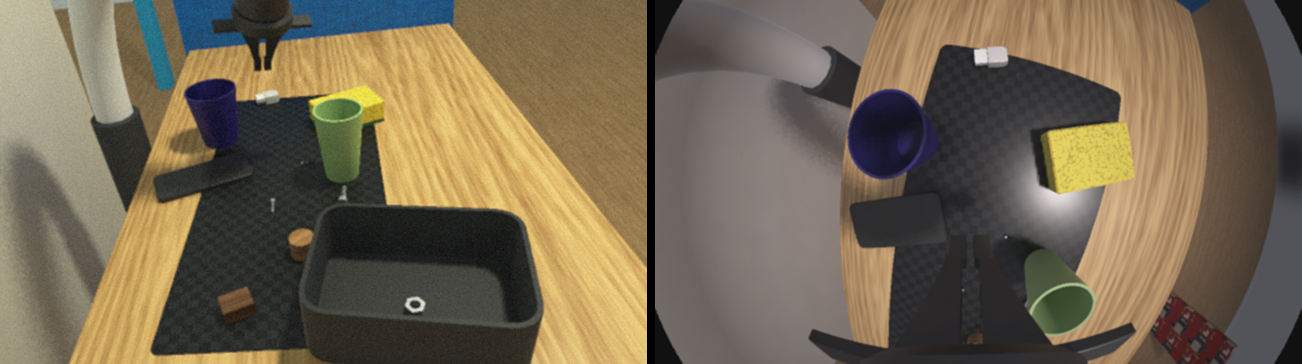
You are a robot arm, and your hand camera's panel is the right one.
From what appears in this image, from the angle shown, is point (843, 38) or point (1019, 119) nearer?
point (1019, 119)

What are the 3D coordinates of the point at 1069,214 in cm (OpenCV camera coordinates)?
(12.5, 4.4, 27.6)

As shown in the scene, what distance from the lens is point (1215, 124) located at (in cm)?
98.2

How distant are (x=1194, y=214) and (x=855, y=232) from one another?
1.973ft

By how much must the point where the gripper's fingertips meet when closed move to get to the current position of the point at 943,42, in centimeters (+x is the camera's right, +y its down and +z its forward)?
(-4.6, -23.6, 12.9)

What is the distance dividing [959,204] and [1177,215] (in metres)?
0.382

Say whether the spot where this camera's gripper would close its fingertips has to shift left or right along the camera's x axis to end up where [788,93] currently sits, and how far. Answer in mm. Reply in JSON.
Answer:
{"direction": "left", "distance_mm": 468}

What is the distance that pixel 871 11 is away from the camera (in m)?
1.062

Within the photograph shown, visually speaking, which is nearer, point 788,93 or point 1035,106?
point 1035,106

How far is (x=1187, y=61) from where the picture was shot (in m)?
0.233

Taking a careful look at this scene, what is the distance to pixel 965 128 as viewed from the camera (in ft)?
0.894

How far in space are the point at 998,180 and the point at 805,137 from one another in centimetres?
55.9

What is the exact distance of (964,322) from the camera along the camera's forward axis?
11.87 inches

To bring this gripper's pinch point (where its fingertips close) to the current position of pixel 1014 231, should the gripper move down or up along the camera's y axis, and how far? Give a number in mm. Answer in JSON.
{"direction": "down", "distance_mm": 29}

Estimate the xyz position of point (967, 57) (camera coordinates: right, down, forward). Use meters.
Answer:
(-0.015, -0.170, 0.263)

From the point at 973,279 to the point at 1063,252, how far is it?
136 mm

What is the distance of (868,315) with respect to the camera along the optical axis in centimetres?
31.4

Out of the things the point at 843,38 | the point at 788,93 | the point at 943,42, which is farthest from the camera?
the point at 843,38

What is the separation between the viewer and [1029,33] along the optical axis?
0.254 m

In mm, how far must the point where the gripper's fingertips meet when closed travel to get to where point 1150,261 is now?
351

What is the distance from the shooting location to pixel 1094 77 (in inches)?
10.04

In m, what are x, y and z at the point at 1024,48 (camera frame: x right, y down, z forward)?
(0.064, -0.187, 0.257)

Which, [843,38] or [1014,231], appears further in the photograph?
[843,38]

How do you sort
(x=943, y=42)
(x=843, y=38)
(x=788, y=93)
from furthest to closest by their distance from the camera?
(x=843, y=38)
(x=788, y=93)
(x=943, y=42)

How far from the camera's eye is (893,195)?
0.287m

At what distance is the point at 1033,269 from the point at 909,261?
179 mm

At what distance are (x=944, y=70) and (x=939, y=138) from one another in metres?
0.096
